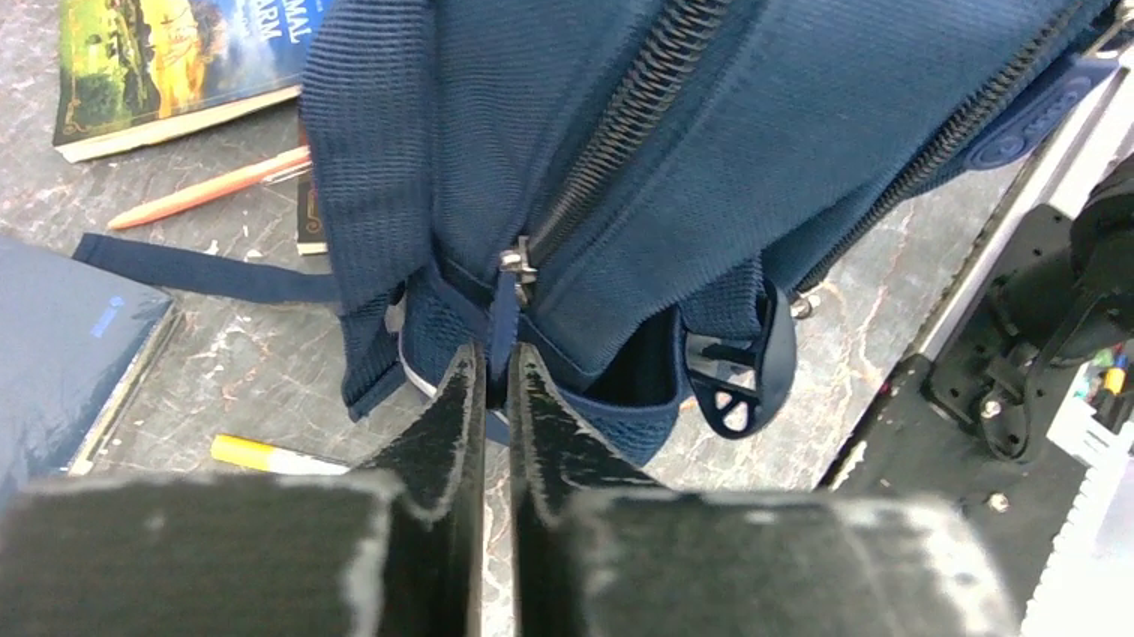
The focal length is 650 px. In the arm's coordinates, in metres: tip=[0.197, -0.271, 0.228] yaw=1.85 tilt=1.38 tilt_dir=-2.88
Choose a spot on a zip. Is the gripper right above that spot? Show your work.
Zip: pixel (690, 18)
Going straight down, the gripper lands at: (463, 512)
Gap right in the picture ≈ 0.021 m
Gap up in the picture ≈ 0.022 m
Picture right, in the arm's axes = (cos(yaw), sin(yaw)) = (cos(1.85), sin(1.85)) = (-0.276, 0.961)
Picture up, in the arm's axes = (-sin(yaw), cos(yaw)) = (-0.961, -0.276)
Move = gap right × picture right + gap up × picture up = 0.021 × (-0.276, 0.961) + 0.022 × (-0.961, -0.276) = (-0.027, 0.014) m
Target = tip + move = (0.197, -0.271) + (-0.027, 0.014) = (0.170, -0.257) m
Distance to move = √((-0.027)² + 0.014²) = 0.030 m
Lined up (within 0.02 m)? 0.030 ≥ 0.02, so no
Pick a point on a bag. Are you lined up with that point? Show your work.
Bag: pixel (627, 108)
Going straight down, the gripper lands at: (463, 512)
Gap right in the picture ≈ 0.015 m
Gap up in the picture ≈ 0.020 m
Picture right, in the arm's axes = (cos(yaw), sin(yaw)) = (cos(1.85), sin(1.85)) = (-0.276, 0.961)
Picture up, in the arm's axes = (-sin(yaw), cos(yaw)) = (-0.961, -0.276)
Move = gap right × picture right + gap up × picture up = 0.015 × (-0.276, 0.961) + 0.020 × (-0.961, -0.276) = (-0.023, 0.009) m
Target = tip + move = (0.197, -0.271) + (-0.023, 0.009) = (0.174, -0.262) m
Distance to move = √((-0.023)² + 0.009²) = 0.025 m
Lined up (within 0.02 m)? 0.025 ≥ 0.02, so no
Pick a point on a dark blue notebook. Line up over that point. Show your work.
Dark blue notebook: pixel (14, 336)
Going straight down, the gripper lands at: (463, 512)
Gap right in the picture ≈ -0.235 m
Gap up in the picture ≈ 0.081 m
Picture right, in the arm's axes = (cos(yaw), sin(yaw)) = (cos(1.85), sin(1.85)) = (-0.276, 0.961)
Picture up, in the arm's axes = (-sin(yaw), cos(yaw)) = (-0.961, -0.276)
Move = gap right × picture right + gap up × picture up = -0.235 × (-0.276, 0.961) + 0.081 × (-0.961, -0.276) = (-0.013, -0.248) m
Target = tip + move = (0.197, -0.271) + (-0.013, -0.248) = (0.184, -0.519) m
Distance to move = √((-0.013)² + (-0.248)²) = 0.248 m
Lined up before the move (within 0.02 m)? 0.248 ≥ 0.02, so no
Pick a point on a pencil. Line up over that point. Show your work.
Pencil: pixel (234, 180)
Going straight down, the gripper lands at: (463, 512)
Gap right in the picture ≈ -0.147 m
Gap up in the picture ≈ 0.193 m
Picture right, in the arm's axes = (cos(yaw), sin(yaw)) = (cos(1.85), sin(1.85)) = (-0.276, 0.961)
Picture up, in the arm's axes = (-sin(yaw), cos(yaw)) = (-0.961, -0.276)
Move = gap right × picture right + gap up × picture up = -0.147 × (-0.276, 0.961) + 0.193 × (-0.961, -0.276) = (-0.145, -0.195) m
Target = tip + move = (0.197, -0.271) + (-0.145, -0.195) = (0.052, -0.466) m
Distance to move = √((-0.145)² + (-0.195)²) = 0.243 m
Lined up before the move (within 0.02 m)? 0.243 ≥ 0.02, so no
